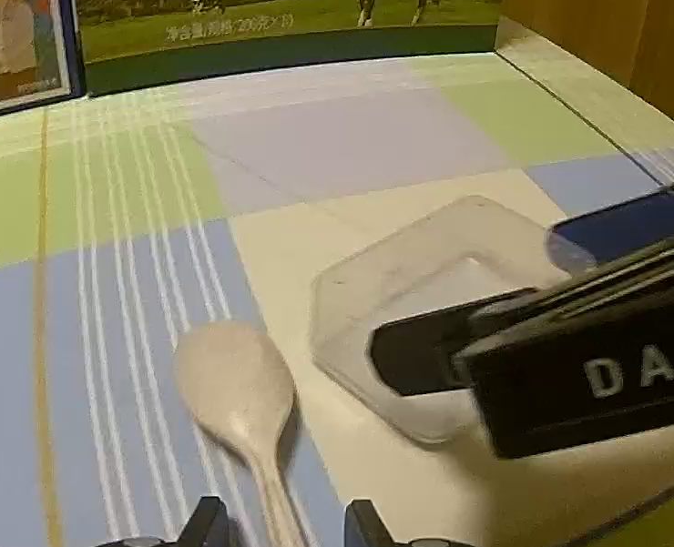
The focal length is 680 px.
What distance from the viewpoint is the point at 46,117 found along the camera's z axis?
337mm

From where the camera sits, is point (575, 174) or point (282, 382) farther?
point (575, 174)

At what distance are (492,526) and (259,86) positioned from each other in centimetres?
27.9

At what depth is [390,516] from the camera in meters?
0.169

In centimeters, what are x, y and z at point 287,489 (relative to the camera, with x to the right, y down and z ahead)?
(-1.3, 5.6, 17.2)

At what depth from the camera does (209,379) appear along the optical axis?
18.8 centimetres

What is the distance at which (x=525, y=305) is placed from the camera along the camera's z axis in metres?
0.125

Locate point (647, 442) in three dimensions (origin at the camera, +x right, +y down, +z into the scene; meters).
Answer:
(0.098, 0.050, 0.193)

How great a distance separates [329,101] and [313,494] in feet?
0.794

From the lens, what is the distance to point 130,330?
0.216 m

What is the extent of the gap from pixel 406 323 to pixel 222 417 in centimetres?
5.6

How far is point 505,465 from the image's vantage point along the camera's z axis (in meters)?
0.184

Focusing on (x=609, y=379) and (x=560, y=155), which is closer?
(x=609, y=379)

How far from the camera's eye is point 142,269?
24.1cm

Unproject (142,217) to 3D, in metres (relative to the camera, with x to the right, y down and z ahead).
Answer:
(-0.078, -0.023, 0.267)

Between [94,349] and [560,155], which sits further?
[560,155]

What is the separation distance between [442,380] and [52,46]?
29.0cm

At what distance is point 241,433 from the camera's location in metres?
0.173

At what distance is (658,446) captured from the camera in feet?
0.628

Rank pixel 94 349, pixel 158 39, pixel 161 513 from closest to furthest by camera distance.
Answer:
pixel 161 513 < pixel 94 349 < pixel 158 39

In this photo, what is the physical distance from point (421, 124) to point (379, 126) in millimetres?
23

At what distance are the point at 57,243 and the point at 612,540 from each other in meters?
0.221

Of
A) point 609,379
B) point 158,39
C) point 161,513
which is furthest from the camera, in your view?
point 158,39
